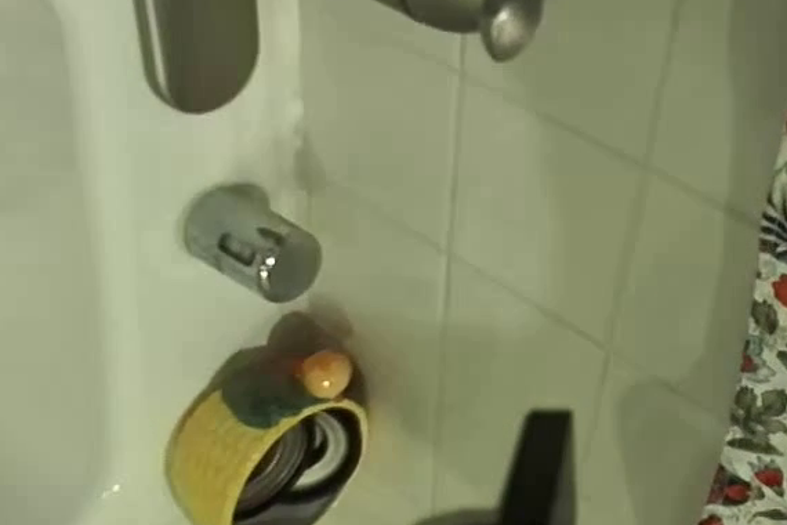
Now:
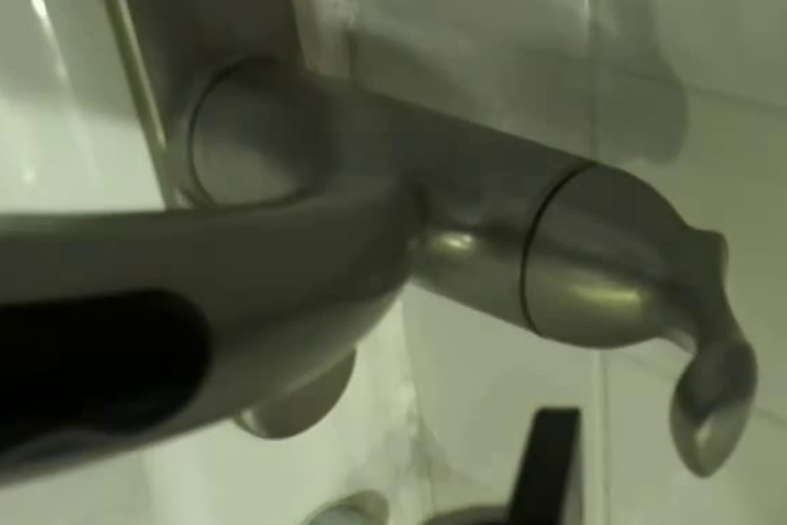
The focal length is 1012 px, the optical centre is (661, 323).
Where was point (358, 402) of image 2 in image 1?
[254, 102]
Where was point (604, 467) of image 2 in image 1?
[452, 178]
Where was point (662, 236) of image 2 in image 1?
out of view
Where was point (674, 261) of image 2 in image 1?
out of view
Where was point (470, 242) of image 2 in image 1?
out of view
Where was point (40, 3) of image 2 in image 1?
out of view
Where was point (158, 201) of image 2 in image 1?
out of view
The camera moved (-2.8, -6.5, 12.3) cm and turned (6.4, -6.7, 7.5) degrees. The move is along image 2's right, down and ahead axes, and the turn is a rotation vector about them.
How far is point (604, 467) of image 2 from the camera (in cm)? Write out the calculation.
Match in image 1: (452, 178)
Lens distortion: small
With the camera's turn undone = (452, 178) rotated by (-6.4, 6.7, -7.5) degrees = (565, 313)
Disparity in y = 313 − 467 = -154 px
Pixels from centre = 313 − 323 = -10 px
Depth = (focal length × move down − pixels from centre × move ahead) ÷ disparity = (1012 × (-6.5) − (-10) × 12.3) ÷ (-154) = (-6578 − (-123)) ÷ (-154) = -6455 ÷ (-154) = 41.9 cm
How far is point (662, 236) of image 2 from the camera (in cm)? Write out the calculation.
Match in image 1: out of view, so can't triangulate
Depth ≈ 26.5 cm
